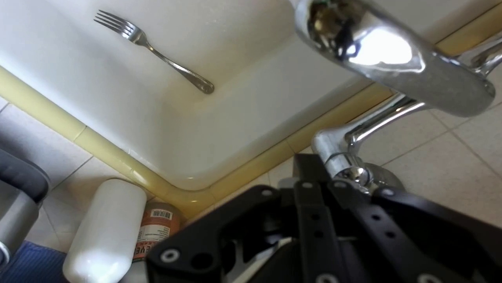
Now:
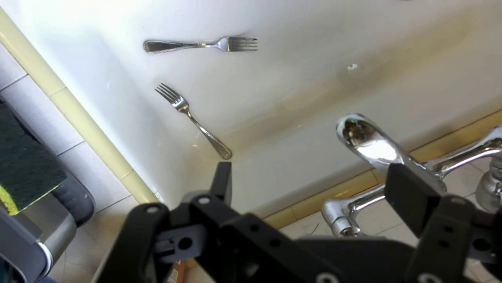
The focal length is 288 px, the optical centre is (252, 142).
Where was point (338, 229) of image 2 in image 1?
[332, 171]
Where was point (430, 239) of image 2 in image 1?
on the gripper
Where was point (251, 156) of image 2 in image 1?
[235, 85]
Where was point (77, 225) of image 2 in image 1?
[35, 201]
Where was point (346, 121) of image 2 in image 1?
[311, 3]
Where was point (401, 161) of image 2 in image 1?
[420, 60]
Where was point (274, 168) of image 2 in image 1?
[263, 95]
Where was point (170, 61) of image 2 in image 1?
out of view
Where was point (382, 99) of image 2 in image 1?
out of view
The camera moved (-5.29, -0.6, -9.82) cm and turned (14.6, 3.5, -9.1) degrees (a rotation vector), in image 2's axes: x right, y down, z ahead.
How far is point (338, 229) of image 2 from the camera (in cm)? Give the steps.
Match in image 1: (332, 171)
Lens distortion: small
Corrected for the turn = (332, 171) rotated by (-14.6, -3.5, 9.1) degrees = (306, 259)
Disparity in x = 306 - 338 = -32 px
Pixels from centre = 306 - 252 = 54 px
Depth = (focal length × move right - pixels from centre × move ahead) / disparity = (288 × (-5.29) - 54 × (-9.82)) / (-32) = (-1523.52 - (-530.28)) / (-32) = -993.24 / (-32) = 31.0 cm
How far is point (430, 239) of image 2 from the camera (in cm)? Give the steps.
Match in image 1: it moves with the camera, so can't triangulate
Depth ≈ 8.6 cm
